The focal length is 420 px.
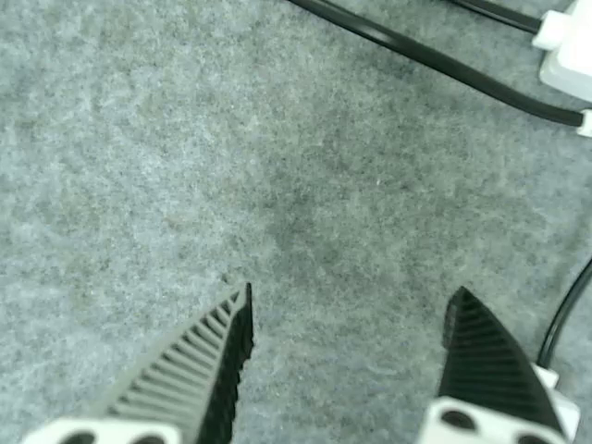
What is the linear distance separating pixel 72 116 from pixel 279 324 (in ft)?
0.335

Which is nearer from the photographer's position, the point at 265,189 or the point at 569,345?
the point at 265,189

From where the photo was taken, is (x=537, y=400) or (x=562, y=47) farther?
(x=562, y=47)

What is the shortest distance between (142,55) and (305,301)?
0.103m

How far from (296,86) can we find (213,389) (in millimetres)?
105

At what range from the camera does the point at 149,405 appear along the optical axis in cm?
7.7

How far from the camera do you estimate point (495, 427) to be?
0.224 feet

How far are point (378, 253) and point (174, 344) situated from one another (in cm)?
8.8

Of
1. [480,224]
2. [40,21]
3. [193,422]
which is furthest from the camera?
[480,224]

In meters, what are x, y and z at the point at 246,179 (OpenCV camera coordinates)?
(-0.017, -0.015, 0.149)

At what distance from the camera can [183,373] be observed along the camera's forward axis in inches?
3.35

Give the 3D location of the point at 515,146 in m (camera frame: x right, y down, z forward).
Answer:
(0.083, -0.028, 0.158)

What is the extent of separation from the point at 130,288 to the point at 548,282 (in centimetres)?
16.0

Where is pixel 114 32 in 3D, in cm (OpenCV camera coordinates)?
(-6.0, -6.3, 13.9)

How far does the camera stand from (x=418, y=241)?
0.158 meters

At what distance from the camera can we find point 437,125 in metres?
0.153

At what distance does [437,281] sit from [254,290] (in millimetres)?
70

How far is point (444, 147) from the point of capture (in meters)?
0.155

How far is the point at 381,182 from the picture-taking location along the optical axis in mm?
154

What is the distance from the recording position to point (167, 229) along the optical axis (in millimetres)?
149

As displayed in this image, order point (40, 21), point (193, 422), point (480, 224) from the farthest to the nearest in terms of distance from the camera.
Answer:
point (480, 224) → point (40, 21) → point (193, 422)

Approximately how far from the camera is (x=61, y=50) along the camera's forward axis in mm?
138

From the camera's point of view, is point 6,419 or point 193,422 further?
point 6,419
